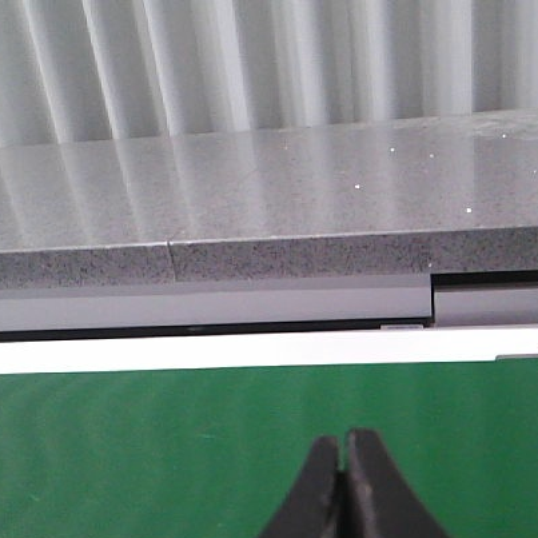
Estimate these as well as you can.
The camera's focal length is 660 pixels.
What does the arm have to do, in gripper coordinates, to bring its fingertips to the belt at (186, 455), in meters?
Left: 0.082 m / down: 0.117 m / forward: 0.187 m.
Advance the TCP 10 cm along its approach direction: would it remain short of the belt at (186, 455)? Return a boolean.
True
